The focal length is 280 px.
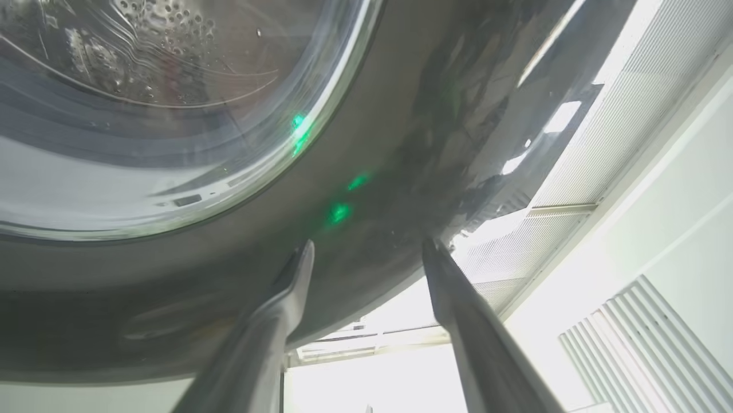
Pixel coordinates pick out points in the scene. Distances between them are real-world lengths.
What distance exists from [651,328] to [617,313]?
0.193m

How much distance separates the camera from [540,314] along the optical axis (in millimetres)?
2161

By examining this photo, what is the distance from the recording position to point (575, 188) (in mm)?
1750

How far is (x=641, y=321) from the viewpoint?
5.099 feet

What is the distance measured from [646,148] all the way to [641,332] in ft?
3.544

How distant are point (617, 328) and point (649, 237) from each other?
23.49 inches

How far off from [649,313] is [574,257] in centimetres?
51.3

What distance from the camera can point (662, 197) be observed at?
4.967ft

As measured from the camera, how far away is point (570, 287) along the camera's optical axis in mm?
1966

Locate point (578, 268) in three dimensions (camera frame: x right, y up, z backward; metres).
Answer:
(1.491, -0.478, -1.928)

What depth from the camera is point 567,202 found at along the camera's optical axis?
5.966ft

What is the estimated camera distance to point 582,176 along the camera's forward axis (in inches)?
66.72

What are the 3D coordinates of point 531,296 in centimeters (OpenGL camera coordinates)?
(134.7, -77.9, -225.3)

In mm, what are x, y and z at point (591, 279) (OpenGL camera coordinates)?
(1515, -528, -1840)

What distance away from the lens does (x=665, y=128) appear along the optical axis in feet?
4.968

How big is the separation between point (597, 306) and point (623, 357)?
310 mm

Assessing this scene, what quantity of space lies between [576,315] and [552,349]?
1.125 feet

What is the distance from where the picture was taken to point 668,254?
1.468 m
